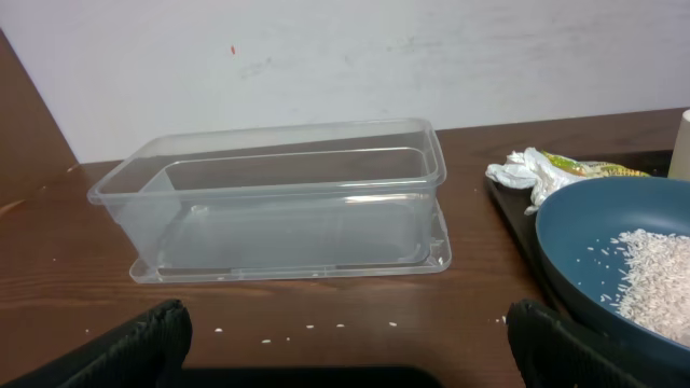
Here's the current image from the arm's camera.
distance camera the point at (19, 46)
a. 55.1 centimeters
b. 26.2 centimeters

a

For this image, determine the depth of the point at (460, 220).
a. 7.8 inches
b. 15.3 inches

b

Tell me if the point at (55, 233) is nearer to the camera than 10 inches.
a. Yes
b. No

b

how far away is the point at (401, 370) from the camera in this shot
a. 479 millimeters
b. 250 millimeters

b

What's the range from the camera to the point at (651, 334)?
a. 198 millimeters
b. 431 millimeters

a

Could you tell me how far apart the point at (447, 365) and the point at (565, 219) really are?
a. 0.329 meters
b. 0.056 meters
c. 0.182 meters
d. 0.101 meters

c

